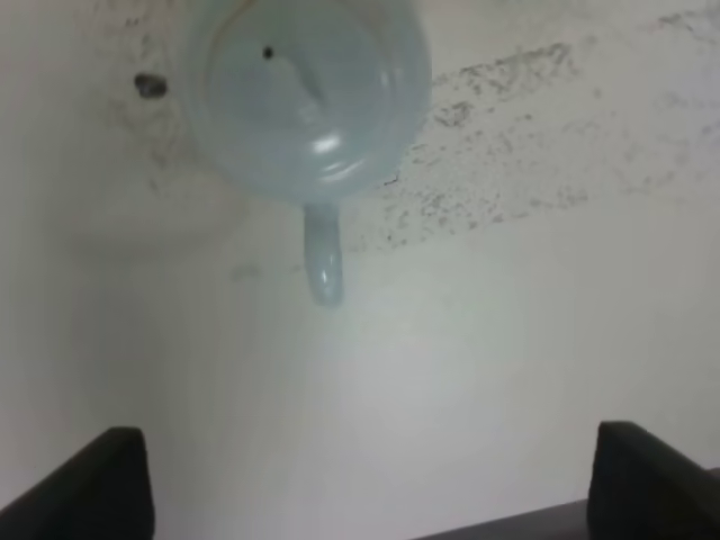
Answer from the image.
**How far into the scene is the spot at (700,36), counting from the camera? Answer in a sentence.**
Measured from the camera, the spot at (700,36) is 23.6 cm away.

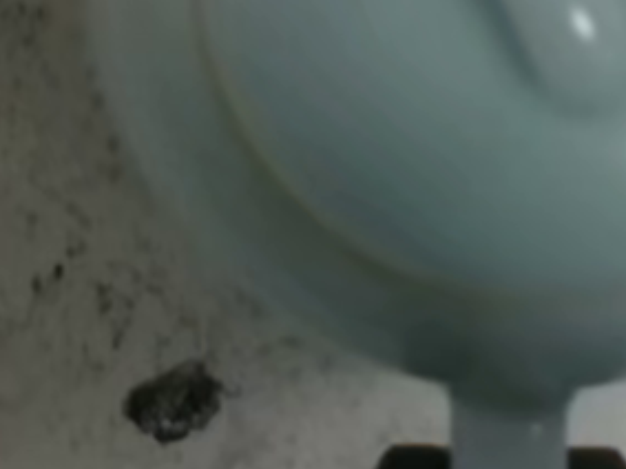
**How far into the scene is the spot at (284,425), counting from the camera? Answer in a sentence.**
Measured from the camera, the spot at (284,425) is 17.4 cm away.

